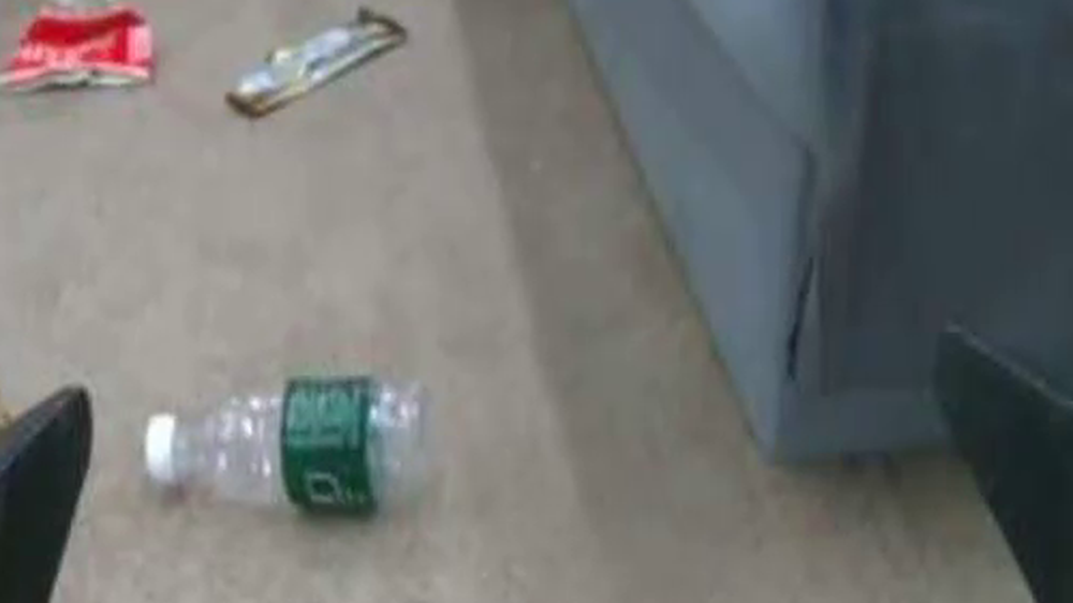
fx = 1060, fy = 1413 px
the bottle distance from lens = 63.2 cm
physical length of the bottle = 17.5 cm
